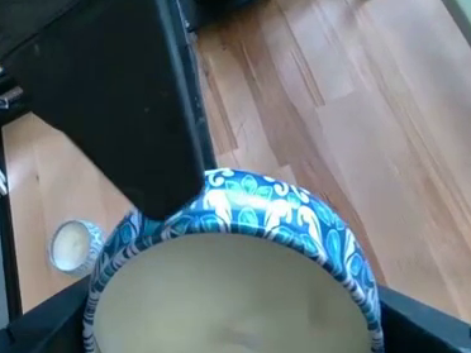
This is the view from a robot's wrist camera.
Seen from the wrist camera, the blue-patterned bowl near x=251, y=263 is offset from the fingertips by 2 millimetres right.
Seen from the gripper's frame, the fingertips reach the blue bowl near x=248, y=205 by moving 1 millimetre right, 30 millimetres up and 18 millimetres back.
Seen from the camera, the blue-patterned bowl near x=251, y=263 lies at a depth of 90 millimetres.
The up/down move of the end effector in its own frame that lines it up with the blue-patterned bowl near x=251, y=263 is 16 millimetres up.
